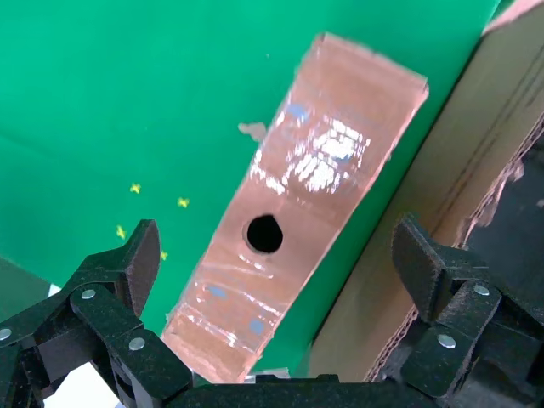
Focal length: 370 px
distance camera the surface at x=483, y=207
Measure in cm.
18.4 cm or so.
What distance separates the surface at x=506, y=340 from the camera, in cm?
That's 9.9 cm.
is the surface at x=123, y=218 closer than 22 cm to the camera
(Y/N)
N
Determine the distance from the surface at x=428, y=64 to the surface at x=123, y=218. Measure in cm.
35.5 cm
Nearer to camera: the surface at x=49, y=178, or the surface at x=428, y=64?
The closer one is the surface at x=428, y=64.
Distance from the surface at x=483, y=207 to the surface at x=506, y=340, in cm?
Somewhere around 10.0 cm.
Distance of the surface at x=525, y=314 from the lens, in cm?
Roughly 9.8 cm.
